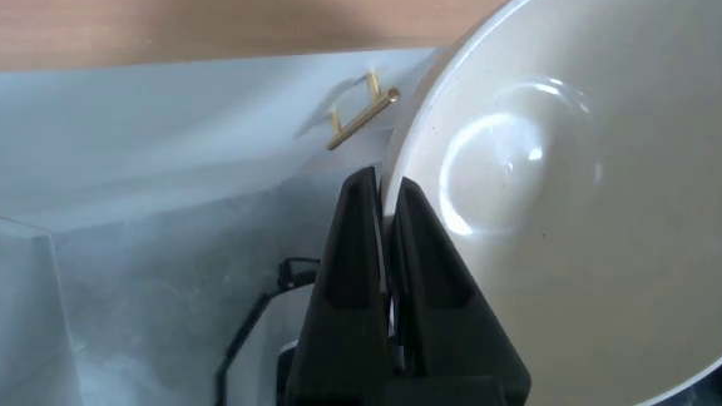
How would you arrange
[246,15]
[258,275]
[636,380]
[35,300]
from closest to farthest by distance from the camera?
[636,380] → [246,15] → [35,300] → [258,275]

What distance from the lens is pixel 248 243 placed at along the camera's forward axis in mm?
902

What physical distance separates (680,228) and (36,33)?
25.9 cm

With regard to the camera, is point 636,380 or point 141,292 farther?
point 141,292

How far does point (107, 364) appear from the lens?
2.519ft

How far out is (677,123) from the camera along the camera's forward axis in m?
0.14

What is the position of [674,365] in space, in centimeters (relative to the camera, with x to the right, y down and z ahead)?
(10.8, 5.6, 13.9)

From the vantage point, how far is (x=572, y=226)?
6.39 inches

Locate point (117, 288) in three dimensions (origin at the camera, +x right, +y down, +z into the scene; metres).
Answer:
(-0.480, 0.169, 0.779)

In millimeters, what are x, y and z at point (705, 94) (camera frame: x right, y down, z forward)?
(114, -36, 136)

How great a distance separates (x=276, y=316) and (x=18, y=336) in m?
0.36

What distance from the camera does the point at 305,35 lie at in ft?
0.66

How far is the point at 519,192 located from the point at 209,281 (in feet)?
2.67

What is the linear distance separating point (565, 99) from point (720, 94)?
0.149ft

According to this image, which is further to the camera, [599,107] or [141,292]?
[141,292]

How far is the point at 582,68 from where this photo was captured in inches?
5.64

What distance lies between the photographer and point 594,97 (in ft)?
0.49

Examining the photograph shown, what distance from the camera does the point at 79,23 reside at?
0.522 ft

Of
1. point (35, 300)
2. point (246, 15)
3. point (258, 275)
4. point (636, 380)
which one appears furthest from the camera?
point (258, 275)

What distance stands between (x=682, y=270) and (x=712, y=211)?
0.077ft

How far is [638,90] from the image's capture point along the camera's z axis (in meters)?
0.14

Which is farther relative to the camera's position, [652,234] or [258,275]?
[258,275]
